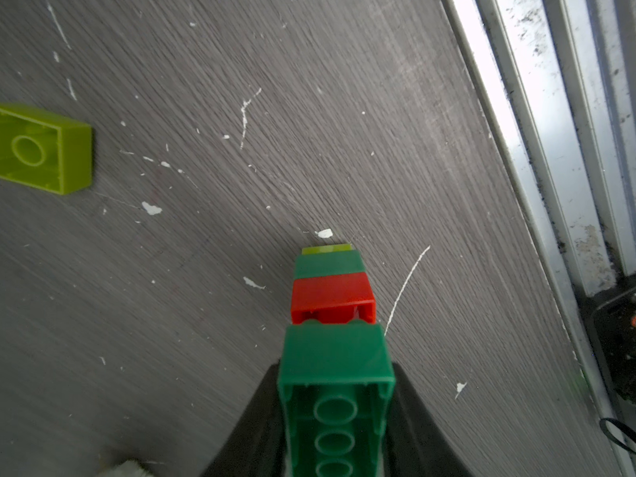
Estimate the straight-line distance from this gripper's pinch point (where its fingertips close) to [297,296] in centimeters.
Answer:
3.1

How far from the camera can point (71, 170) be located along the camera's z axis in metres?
0.139

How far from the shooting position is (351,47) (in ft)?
0.442

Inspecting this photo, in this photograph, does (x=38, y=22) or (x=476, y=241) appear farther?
(x=476, y=241)

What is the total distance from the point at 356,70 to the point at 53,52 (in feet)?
0.494

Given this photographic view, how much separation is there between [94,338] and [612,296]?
0.386 metres

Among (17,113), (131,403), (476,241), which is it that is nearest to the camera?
(17,113)

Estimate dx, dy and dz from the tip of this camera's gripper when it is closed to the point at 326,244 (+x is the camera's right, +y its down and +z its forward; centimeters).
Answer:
(0.2, -4.4, 8.1)

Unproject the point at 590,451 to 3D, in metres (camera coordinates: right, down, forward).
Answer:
(0.297, 0.217, 0.282)

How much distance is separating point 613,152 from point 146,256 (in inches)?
11.87

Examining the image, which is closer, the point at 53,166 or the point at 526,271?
the point at 53,166

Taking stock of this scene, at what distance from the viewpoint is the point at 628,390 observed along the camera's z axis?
8.62 inches

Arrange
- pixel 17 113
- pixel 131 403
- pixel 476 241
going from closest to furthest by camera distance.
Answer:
pixel 17 113, pixel 476 241, pixel 131 403

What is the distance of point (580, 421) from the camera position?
0.857 feet

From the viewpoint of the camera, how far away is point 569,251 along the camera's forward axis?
18.4cm

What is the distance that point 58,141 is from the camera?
13.4 centimetres

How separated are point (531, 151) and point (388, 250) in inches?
4.12

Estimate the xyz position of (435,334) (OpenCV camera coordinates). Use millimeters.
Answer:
(95, 72, 212)

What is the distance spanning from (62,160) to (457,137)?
0.682ft

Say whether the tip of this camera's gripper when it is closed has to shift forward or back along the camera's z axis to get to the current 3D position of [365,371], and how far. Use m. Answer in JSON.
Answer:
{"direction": "back", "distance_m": 0.025}

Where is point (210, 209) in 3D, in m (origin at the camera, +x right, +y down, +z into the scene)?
(-0.065, -0.017, 0.167)

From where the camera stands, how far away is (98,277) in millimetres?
184

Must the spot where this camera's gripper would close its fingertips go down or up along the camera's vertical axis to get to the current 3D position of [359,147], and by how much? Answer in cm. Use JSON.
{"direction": "up", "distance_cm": 9.8}

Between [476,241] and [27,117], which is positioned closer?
[27,117]

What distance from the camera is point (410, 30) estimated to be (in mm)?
132

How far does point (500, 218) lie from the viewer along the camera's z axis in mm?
174
